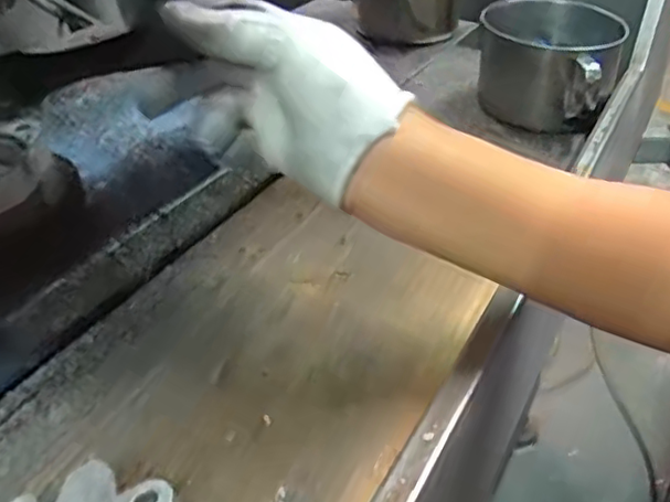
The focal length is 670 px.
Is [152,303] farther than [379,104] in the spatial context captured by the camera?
Yes

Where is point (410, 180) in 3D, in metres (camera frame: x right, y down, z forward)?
(0.033, -0.031, 0.293)

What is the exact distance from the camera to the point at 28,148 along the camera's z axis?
431mm

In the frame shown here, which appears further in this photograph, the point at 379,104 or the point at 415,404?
the point at 415,404

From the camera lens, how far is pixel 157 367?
0.369 m

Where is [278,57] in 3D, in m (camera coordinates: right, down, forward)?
(-0.023, -0.084, 0.297)

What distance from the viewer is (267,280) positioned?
0.414 meters

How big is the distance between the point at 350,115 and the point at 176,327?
170 millimetres

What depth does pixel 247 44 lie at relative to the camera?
30.3cm

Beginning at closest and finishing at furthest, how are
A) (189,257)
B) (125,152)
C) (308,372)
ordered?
(308,372) < (189,257) < (125,152)

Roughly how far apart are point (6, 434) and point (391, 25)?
2.080 feet

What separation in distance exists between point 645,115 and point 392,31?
468mm

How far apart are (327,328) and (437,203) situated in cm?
12.0

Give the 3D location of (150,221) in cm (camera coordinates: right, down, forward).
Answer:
(-10.7, -1.8, 43.0)

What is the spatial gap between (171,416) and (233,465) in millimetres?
44

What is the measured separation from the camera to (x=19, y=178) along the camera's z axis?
420 mm

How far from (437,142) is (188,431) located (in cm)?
18.3

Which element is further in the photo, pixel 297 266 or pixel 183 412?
pixel 297 266

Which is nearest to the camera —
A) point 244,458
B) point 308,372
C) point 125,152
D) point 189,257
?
point 244,458

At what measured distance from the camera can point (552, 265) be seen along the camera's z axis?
1.025 ft

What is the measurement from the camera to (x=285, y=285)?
1.349 ft

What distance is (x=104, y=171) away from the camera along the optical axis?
482 millimetres

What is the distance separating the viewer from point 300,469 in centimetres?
31.8
